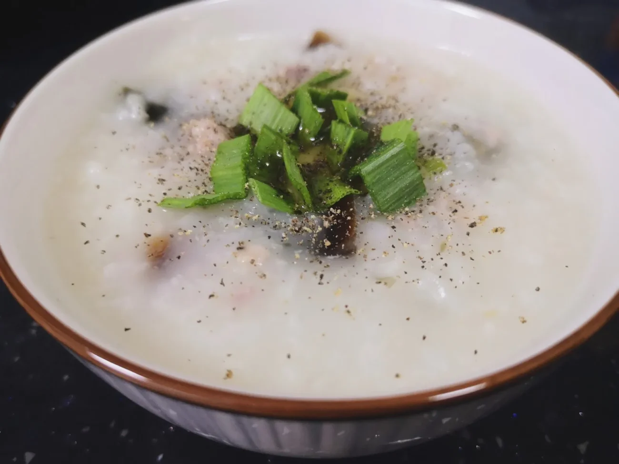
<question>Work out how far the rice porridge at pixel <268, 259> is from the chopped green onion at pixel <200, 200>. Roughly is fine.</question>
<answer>Looks like 2 centimetres.</answer>
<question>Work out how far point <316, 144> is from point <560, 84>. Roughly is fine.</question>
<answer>Looks like 7 centimetres.</answer>
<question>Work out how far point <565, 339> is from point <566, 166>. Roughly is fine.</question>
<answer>Looks like 8 centimetres.</answer>
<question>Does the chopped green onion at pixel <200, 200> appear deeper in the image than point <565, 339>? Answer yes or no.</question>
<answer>Yes.</answer>
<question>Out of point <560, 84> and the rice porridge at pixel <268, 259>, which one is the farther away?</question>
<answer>Point <560, 84>.</answer>
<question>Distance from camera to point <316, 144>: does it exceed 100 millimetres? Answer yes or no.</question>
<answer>Yes.</answer>
